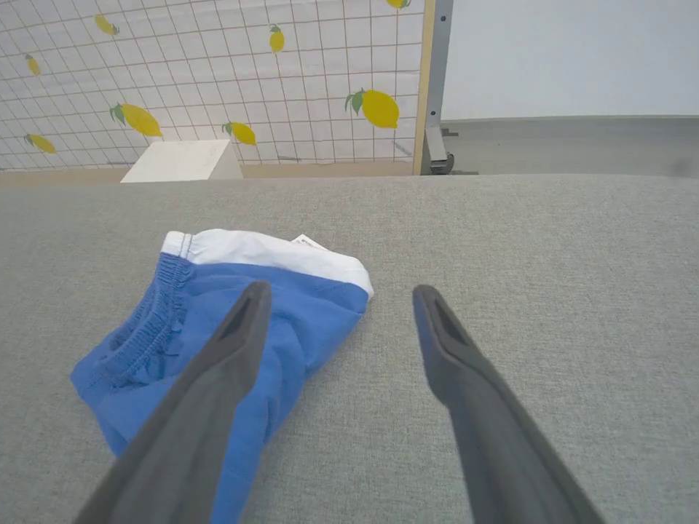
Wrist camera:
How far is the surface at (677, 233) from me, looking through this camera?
30 centimetres
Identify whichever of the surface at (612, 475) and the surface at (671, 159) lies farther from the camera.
the surface at (671, 159)
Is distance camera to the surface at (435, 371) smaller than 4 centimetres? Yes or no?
no
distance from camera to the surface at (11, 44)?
72 centimetres
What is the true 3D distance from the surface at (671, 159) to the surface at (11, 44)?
157 centimetres
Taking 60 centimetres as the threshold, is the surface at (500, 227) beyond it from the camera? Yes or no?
no
